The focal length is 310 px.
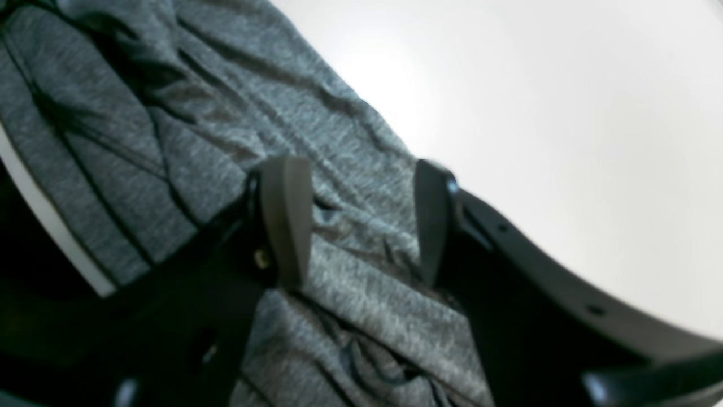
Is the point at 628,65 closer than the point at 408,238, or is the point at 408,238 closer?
the point at 408,238

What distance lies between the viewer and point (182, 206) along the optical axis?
0.562ft

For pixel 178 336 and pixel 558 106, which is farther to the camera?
pixel 558 106

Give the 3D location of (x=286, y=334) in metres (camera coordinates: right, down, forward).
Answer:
(-0.040, 0.068, 0.161)

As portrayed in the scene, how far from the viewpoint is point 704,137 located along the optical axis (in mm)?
258

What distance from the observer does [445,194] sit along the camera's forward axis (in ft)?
0.276

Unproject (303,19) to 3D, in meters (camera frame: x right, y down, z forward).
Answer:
(-0.044, -0.138, 0.232)

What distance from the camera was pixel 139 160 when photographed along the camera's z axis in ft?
0.571

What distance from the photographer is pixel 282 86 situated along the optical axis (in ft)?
0.682

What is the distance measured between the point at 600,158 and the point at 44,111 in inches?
14.99

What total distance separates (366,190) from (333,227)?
3.3 cm

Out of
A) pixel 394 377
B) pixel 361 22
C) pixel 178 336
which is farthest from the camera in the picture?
pixel 361 22

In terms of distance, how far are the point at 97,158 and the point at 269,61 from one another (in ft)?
0.380

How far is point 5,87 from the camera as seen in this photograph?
192 millimetres

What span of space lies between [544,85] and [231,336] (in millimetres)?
279

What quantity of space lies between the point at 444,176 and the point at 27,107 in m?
0.258

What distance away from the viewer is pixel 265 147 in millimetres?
192

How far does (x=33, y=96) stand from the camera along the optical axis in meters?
0.189

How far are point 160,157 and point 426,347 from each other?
18.7 centimetres

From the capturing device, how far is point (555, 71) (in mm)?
253

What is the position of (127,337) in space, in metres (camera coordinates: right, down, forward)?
(-0.038, 0.022, 0.050)

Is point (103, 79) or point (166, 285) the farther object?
point (103, 79)

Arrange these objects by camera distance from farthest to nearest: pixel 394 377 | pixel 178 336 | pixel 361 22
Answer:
pixel 361 22 → pixel 394 377 → pixel 178 336
